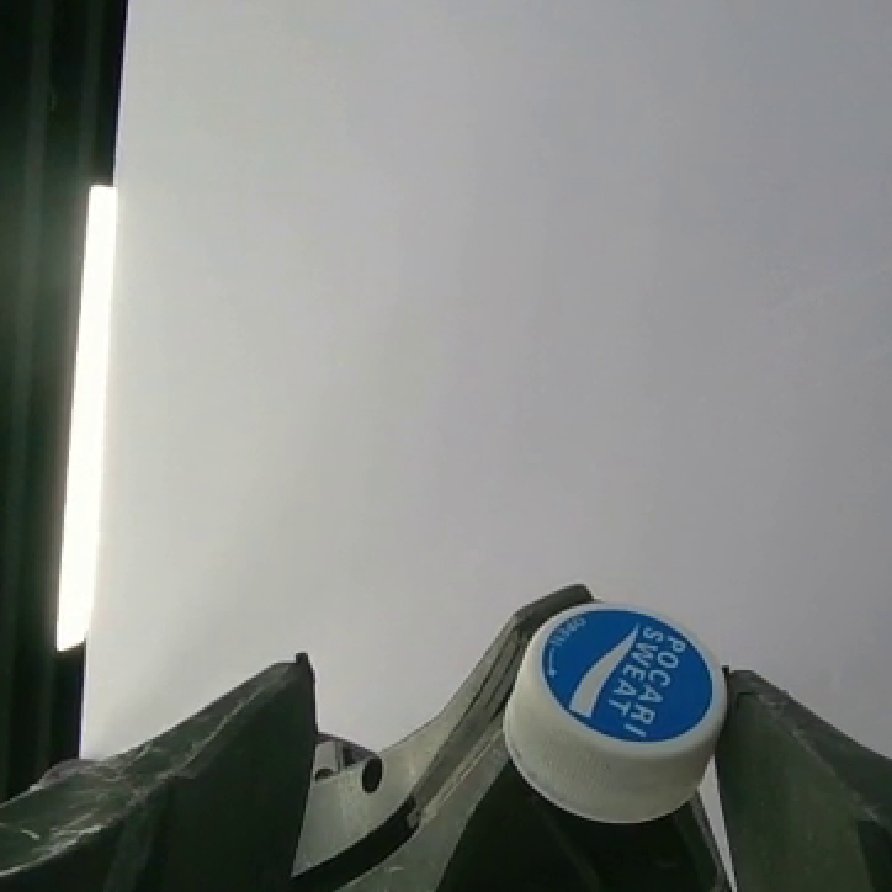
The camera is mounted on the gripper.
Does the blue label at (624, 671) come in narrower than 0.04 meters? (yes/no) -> yes
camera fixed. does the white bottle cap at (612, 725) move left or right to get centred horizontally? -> left
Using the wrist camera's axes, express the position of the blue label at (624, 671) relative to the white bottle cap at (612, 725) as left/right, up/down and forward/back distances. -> 0.002 meters right / 0.006 meters up / 0.008 meters forward
